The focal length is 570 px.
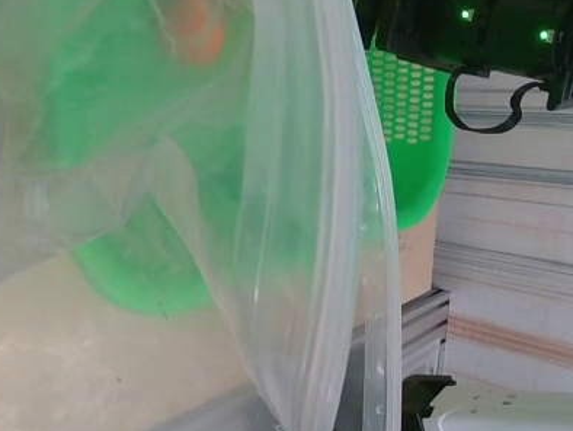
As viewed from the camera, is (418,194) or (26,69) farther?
(418,194)

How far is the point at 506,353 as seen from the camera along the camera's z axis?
77.0 centimetres

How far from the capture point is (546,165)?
711 millimetres

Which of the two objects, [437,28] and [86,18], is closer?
[86,18]

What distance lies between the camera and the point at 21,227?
1.060 feet

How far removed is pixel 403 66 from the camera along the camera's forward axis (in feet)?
1.688

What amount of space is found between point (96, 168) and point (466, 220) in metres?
0.581

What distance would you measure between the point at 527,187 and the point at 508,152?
0.170 feet

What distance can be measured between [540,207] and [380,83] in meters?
0.325

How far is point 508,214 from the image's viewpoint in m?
0.747

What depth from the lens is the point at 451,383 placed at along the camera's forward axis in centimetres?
50.8

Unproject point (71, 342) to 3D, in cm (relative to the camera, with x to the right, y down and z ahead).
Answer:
(-13.6, 8.1, 35.7)

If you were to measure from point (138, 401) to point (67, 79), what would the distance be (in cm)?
21.9

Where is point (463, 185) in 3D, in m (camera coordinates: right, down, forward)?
(0.245, -0.041, 0.784)

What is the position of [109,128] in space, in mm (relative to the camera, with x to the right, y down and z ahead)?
(-103, -50, 337)

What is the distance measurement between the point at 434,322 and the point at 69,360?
55.9cm

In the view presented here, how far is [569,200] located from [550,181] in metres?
0.033

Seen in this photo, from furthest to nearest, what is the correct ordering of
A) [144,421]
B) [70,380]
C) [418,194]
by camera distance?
[418,194] > [144,421] > [70,380]

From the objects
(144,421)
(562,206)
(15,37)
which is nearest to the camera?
(15,37)

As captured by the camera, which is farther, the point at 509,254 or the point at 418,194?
the point at 509,254

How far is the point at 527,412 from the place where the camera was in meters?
0.435

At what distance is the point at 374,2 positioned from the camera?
1.301 feet

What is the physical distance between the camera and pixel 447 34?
380 millimetres
